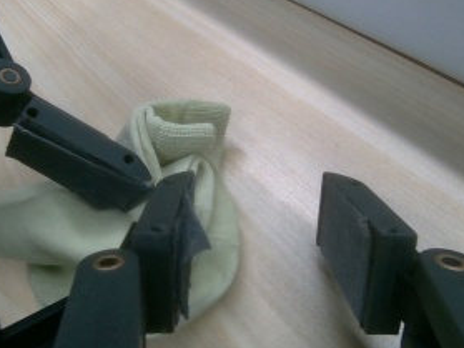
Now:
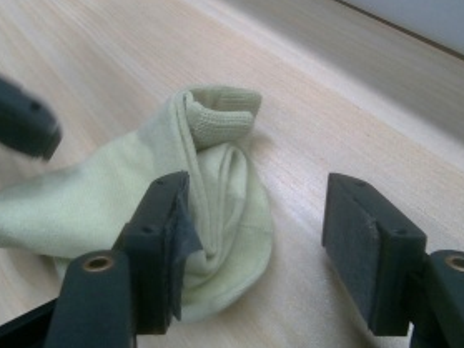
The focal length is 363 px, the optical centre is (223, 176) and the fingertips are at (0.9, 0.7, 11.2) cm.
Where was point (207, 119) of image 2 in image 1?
[167, 132]
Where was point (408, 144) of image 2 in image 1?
[375, 154]
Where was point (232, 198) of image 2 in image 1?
[199, 210]
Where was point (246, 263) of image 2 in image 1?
[215, 275]
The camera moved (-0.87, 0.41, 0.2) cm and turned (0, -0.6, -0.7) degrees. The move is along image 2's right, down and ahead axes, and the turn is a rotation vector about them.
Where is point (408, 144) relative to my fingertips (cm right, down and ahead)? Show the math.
Same point in image 1: (375, 154)
Lens distortion: small
Corrected for the turn = (375, 154) rotated by (0, 0.6, 0.7) degrees = (380, 156)
Parallax in x = 380 − 408 = -28 px
Pixels from centre = 380 − 223 = 157 px
Depth = (focal length × move right − pixels from centre × move ahead) / parallax = (363 × (-0.87) − 157 × 0.2) / (-28) = (-315.81 − 31.4) / (-28) = -347.21 / (-28) = 12.4 cm
Right of the camera = (x − centre x) × depth / focal length = (408 − 223) × 12.4 / 363 = 6.3 cm
Down from the camera = (y − centre y) × depth / focal length = (144 − 176) × 12.4 / 363 = -1.1 cm
Offset = (right, down, depth) − fingertips = (6.3, -1.1, 12.4) − (0.9, 0.7, 11.2) = (5.4, -1.8, 1.2) cm
Would the fingertips close on that exact spot? no
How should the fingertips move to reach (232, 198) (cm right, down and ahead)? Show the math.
Same point in image 1: (199, 210)
Lens distortion: small
Corrected for the turn = (199, 210) rotated by (0, 0.6, 0.7) degrees = (202, 210)
Parallax in x = 202 − 232 = -30 px
Pixels from centre = 202 − 223 = -21 px
Depth = (focal length × move right − pixels from centre × move ahead) / parallax = (363 × (-0.87) − (-21) × 0.2) / (-30) = (-315.81 − (-4.2)) / (-30) = -311.61 / (-30) = 10.4 cm
Right of the camera = (x − centre x) × depth / focal length = (232 − 223) × 10.4 / 363 = 0.3 cm
Down from the camera = (y − centre y) × depth / focal length = (198 − 176) × 10.4 / 363 = 0.6 cm
Offset = (right, down, depth) − fingertips = (0.3, 0.6, 10.4) − (0.9, 0.7, 11.2) = (-0.6, -0.1, -0.8) cm
Would the fingertips close on that exact spot? yes
